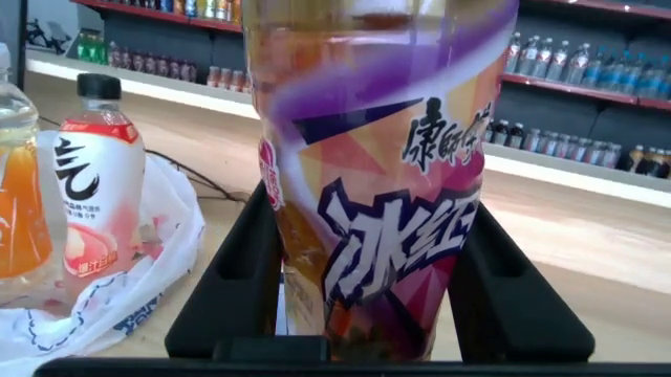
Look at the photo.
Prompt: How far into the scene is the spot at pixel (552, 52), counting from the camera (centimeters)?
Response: 173.9 centimeters

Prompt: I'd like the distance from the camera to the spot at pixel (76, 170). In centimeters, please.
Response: 27.0 centimeters

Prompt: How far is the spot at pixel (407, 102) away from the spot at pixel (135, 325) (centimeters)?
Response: 33.6 centimeters

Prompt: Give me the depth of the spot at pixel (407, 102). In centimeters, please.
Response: 6.5 centimeters

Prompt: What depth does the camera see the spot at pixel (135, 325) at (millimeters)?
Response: 304 millimeters

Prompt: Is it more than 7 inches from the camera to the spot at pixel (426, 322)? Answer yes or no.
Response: no

